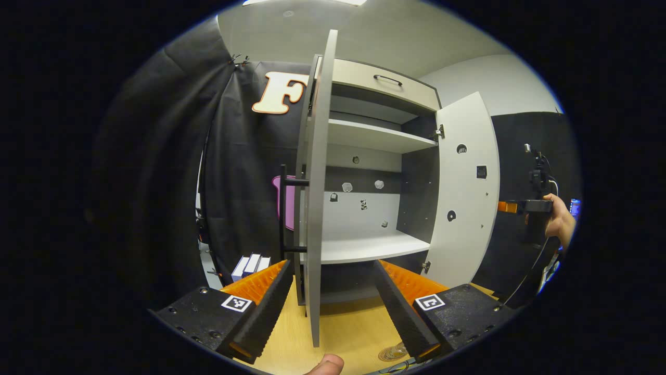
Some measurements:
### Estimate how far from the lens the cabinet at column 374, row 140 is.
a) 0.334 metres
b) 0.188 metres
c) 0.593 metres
c

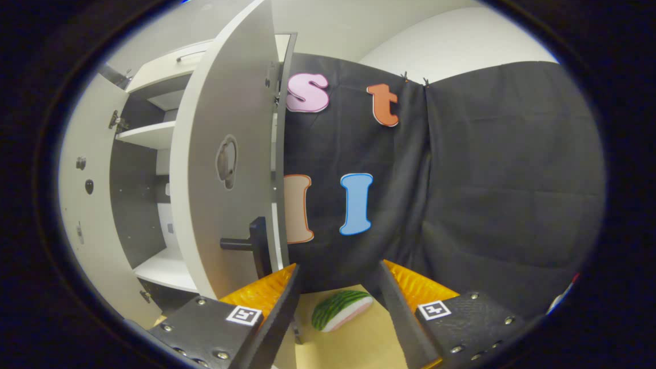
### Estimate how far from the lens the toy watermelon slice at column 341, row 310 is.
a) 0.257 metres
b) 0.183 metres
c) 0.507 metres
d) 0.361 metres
c

